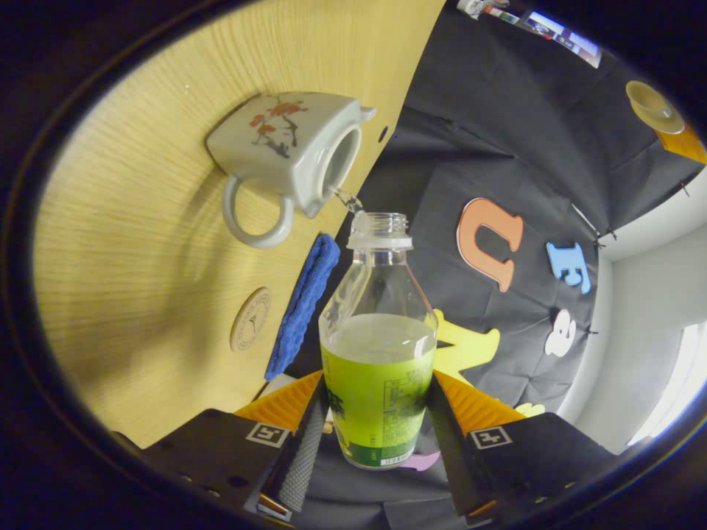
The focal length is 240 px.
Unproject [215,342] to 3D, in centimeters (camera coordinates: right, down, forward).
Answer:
(-15.6, 9.4, 21.5)

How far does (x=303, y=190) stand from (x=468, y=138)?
1.048 meters

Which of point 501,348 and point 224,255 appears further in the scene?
point 501,348

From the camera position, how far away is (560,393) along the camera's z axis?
0.685 m

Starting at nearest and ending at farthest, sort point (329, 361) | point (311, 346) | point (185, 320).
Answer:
point (329, 361) < point (185, 320) < point (311, 346)

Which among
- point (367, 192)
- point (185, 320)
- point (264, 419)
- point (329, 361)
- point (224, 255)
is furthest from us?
point (367, 192)

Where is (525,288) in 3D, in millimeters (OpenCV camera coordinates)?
(670, 104, 744)

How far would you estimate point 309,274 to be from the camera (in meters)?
0.443

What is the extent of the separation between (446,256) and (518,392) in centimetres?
73.7

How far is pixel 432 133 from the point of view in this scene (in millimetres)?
795

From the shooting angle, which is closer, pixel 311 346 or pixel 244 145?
pixel 244 145

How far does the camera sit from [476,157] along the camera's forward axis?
79.8cm

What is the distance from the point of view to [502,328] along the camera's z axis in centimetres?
69.7

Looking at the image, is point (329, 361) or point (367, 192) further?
point (367, 192)

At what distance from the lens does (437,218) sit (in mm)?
728

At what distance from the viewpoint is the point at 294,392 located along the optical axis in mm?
105

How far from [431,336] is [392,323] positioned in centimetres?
2.2

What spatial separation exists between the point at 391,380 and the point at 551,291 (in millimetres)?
1085

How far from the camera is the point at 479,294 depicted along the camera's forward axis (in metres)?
0.709

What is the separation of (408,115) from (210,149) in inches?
39.23

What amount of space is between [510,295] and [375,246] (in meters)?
0.850

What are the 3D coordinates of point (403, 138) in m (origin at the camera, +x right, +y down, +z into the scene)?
(0.178, -0.562, 0.778)

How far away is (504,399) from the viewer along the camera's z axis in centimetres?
64.5
